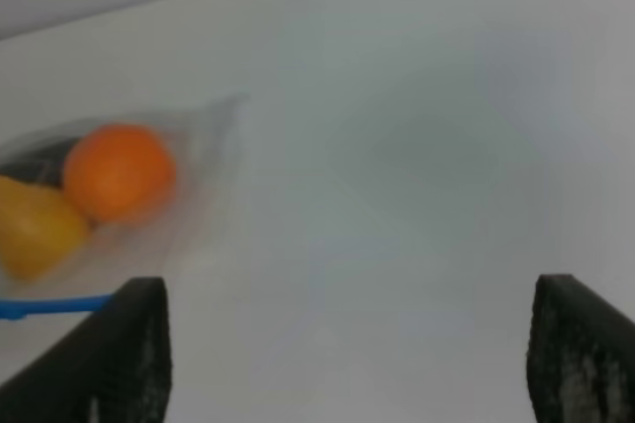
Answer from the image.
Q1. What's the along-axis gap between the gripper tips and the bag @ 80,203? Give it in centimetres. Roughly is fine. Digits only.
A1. 34

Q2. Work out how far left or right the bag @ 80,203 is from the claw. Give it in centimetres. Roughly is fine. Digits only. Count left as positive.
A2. +17

